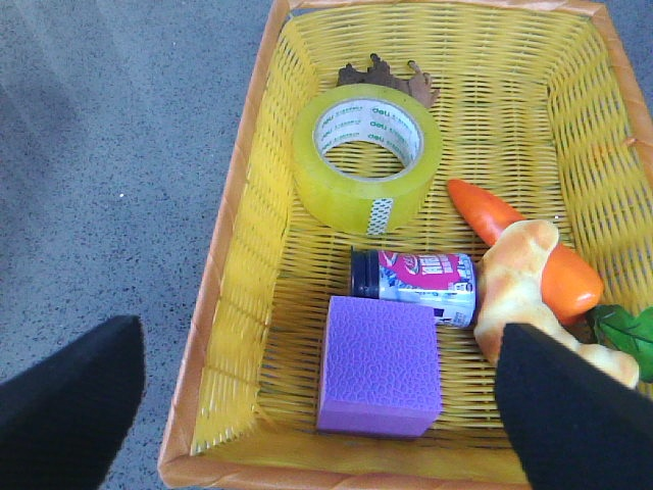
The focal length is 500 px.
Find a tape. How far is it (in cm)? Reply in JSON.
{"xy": [378, 114], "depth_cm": 40.6}
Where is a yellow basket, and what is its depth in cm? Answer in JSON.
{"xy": [541, 112], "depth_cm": 44.4}
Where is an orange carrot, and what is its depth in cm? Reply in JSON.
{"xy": [572, 286], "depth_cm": 32.1}
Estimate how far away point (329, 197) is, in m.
0.357
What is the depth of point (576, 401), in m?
0.081
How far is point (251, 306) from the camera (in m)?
0.327
